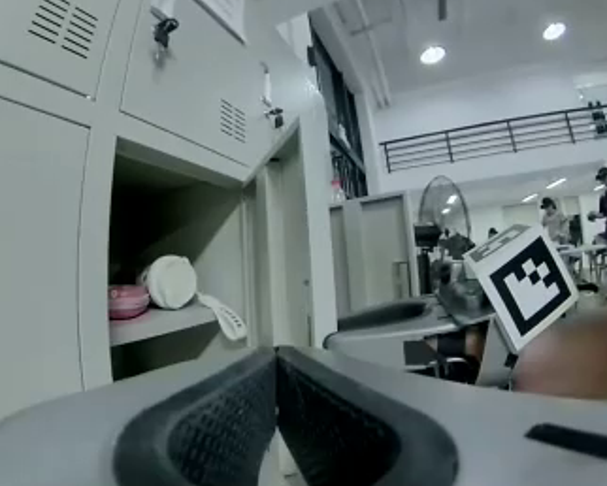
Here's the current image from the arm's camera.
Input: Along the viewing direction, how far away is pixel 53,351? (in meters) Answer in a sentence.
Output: The depth is 0.18 m.
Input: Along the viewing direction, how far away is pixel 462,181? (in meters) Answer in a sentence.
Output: The depth is 5.62 m.
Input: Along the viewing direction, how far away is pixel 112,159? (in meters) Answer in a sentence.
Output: The depth is 0.24 m.
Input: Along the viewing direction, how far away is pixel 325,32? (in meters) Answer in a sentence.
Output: The depth is 3.78 m.
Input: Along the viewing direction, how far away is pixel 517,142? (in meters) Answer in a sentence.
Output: The depth is 5.09 m.
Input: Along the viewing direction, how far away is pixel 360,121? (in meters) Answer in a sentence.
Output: The depth is 5.41 m.
